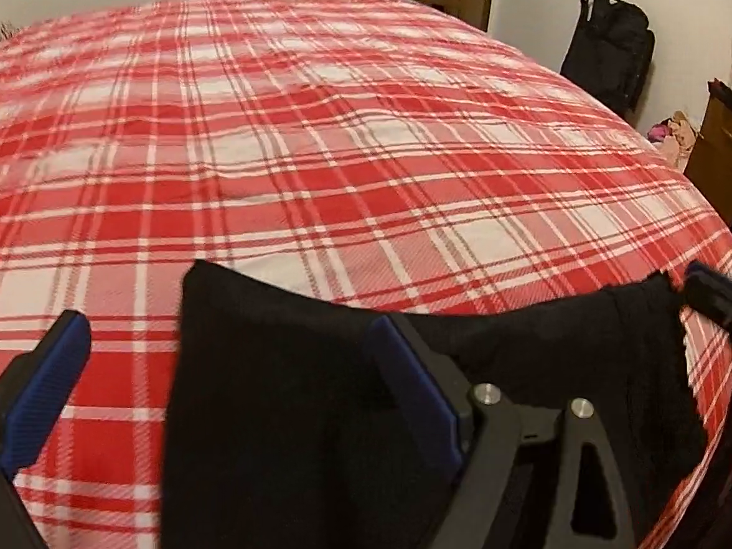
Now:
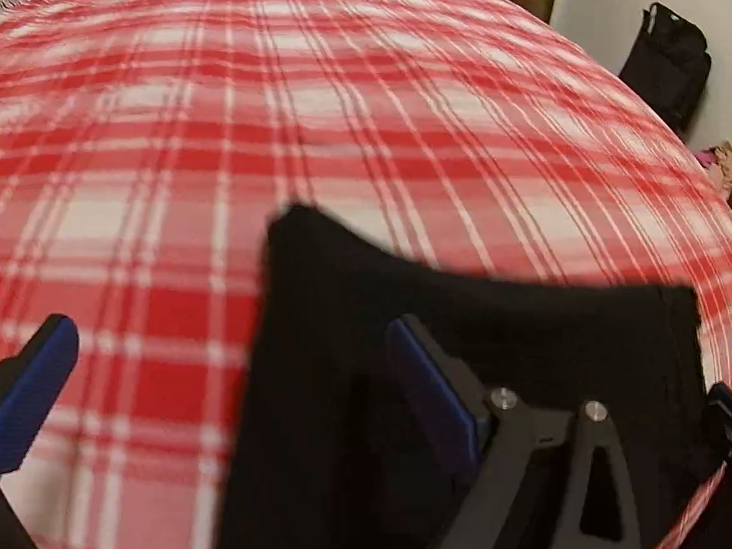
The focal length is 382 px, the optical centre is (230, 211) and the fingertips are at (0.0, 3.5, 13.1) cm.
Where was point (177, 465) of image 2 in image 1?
[116, 517]
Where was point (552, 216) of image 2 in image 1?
[484, 233]
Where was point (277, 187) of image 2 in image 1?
[196, 245]
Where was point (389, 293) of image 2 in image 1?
[294, 345]
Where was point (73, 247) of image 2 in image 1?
[8, 320]
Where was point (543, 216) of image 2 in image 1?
[473, 236]
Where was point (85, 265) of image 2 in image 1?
[20, 336]
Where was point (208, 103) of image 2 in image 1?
[131, 164]
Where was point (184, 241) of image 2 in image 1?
[107, 310]
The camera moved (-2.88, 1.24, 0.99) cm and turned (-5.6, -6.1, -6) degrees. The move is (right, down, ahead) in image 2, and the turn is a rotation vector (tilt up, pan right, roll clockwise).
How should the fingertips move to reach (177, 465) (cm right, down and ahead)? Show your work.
Same point in image 1: (116, 517)
Lens distortion: too large to triangulate
Depth by eye ≈ 13.7 cm
Right of the camera ≈ -2.2 cm
Down from the camera ≈ 10.9 cm
From the fingertips = (right, down, depth) - fingertips = (-2.2, 10.9, 13.7) - (0.0, 3.5, 13.1) = (-2.2, 7.4, 0.6) cm
Would closing now pinch that exact spot? no
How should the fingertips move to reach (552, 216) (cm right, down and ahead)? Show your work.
Same point in image 1: (484, 233)
Lens distortion: too large to triangulate
Depth by eye ≈ 21.9 cm
Right of the camera ≈ 25.2 cm
Down from the camera ≈ 0.3 cm
From the fingertips = (right, down, depth) - fingertips = (25.2, 0.3, 21.9) - (0.0, 3.5, 13.1) = (25.2, -3.2, 8.8) cm
Would closing now pinch that exact spot? no
